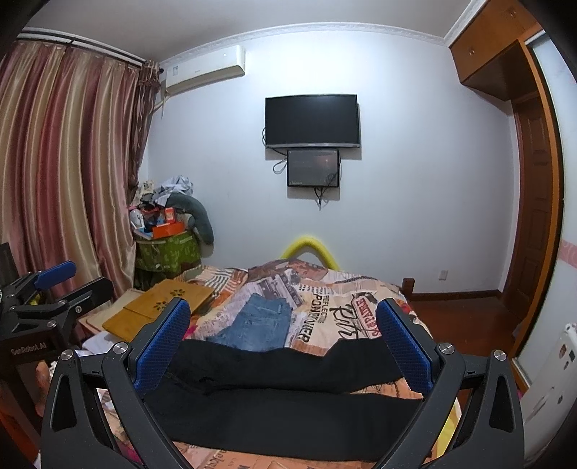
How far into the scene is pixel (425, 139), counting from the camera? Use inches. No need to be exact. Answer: 55 inches
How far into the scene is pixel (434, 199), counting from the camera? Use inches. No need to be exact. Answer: 59 inches
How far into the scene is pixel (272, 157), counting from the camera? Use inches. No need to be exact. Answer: 67 inches
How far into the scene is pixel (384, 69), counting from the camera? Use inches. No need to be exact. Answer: 51 inches
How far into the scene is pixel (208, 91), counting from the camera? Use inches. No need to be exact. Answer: 65 inches
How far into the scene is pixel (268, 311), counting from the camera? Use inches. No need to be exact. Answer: 32 inches
